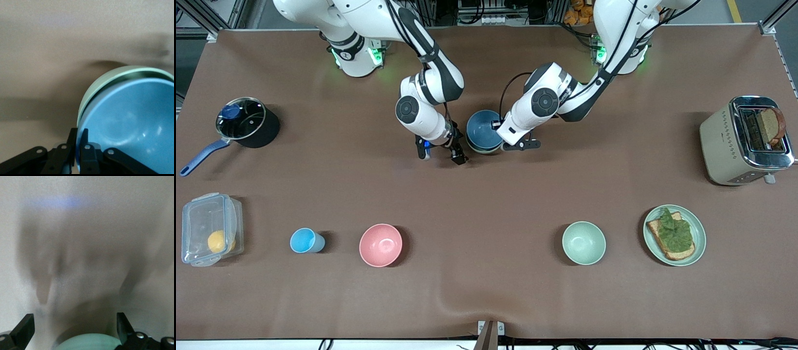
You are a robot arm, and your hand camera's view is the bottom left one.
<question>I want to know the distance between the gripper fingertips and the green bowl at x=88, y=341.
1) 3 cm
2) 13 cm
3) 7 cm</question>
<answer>1</answer>
